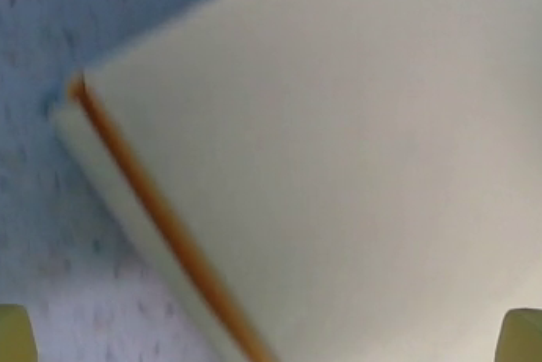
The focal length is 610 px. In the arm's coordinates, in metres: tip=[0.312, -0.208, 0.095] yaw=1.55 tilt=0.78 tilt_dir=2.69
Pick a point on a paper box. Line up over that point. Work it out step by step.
Paper box: pixel (382, 194)
Going straight down, the gripper lands at: (191, 314)
Gap right in the image ≈ 0.044 m
Gap up in the image ≈ 0.026 m
Image right, in the arm's axes = (cos(yaw), sin(yaw)) = (cos(1.55), sin(1.55)) = (0.021, 1.000)
Image up, in the arm's axes = (-sin(yaw), cos(yaw)) = (-1.000, 0.021)
Move = gap right × image right + gap up × image up = 0.044 × (0.021, 1.000) + 0.026 × (-1.000, 0.021) = (-0.025, 0.045) m
Goal = tip + move = (0.312, -0.208) + (-0.025, 0.045) = (0.287, -0.163) m
Distance to move = √((-0.025)² + 0.045²) = 0.051 m
Lined up to begin with (within 0.02 m)? 0.051 ≥ 0.02, so no
